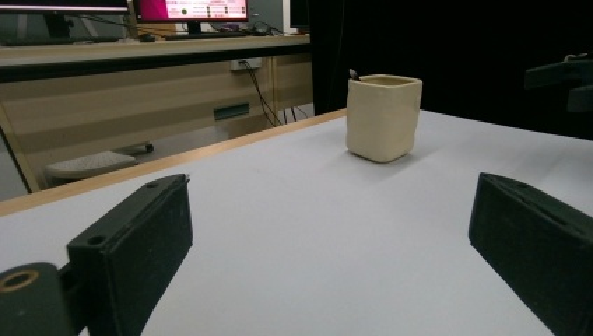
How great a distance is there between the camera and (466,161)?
0.428 metres

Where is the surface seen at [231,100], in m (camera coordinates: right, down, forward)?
(-0.346, -0.359, 1.600)

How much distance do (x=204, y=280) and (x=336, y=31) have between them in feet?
4.361

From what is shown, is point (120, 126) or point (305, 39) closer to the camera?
point (120, 126)

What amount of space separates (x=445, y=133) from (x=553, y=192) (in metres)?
0.212

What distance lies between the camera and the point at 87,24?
1.702m

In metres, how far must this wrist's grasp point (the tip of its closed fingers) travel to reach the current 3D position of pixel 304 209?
0.218

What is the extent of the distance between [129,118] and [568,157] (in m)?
1.449

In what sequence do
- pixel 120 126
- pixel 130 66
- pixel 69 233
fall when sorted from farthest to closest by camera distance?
pixel 120 126
pixel 130 66
pixel 69 233

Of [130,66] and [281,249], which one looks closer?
[281,249]

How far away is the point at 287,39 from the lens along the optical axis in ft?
4.724

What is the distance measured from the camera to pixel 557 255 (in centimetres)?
6.6

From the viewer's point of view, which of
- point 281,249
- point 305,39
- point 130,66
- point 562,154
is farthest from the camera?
point 305,39

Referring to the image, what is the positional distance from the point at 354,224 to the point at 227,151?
261mm

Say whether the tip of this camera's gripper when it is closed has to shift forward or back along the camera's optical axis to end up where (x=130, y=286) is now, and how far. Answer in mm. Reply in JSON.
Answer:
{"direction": "back", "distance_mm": 49}

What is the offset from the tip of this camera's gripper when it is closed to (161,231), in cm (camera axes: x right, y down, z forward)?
(-4.4, 0.9, -3.6)

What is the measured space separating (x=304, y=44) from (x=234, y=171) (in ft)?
4.030

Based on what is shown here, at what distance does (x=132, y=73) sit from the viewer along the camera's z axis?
4.140 feet

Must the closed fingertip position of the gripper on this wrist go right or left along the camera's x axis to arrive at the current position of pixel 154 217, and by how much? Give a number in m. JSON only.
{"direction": "left", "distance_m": 0.045}

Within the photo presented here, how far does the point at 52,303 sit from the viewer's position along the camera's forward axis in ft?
0.162

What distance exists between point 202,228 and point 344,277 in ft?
0.484

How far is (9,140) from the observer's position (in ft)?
3.554

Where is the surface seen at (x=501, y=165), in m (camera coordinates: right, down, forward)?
(0.280, -0.003, 0.413)

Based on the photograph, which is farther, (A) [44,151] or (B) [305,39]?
(B) [305,39]

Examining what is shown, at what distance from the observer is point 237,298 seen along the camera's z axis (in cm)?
22.2

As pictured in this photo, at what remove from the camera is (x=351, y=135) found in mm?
439

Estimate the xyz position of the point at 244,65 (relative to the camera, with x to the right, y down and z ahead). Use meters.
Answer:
(-0.271, -0.527, 1.550)
